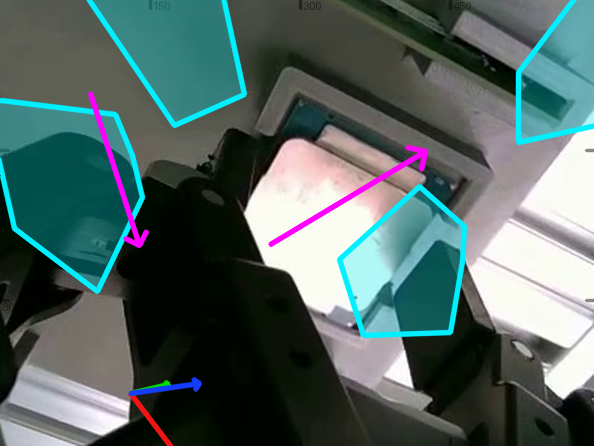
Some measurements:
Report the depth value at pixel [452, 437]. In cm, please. approximately 9 centimeters
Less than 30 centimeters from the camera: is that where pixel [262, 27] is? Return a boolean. true
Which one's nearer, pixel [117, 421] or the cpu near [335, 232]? the cpu near [335, 232]
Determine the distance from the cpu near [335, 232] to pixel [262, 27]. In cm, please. approximately 5 centimeters
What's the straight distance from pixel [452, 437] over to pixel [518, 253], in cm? approximately 10 centimeters
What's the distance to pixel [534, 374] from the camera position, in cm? approximately 12 centimeters
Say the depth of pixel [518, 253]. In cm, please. approximately 18 centimeters
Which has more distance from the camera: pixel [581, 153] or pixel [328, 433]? pixel [581, 153]
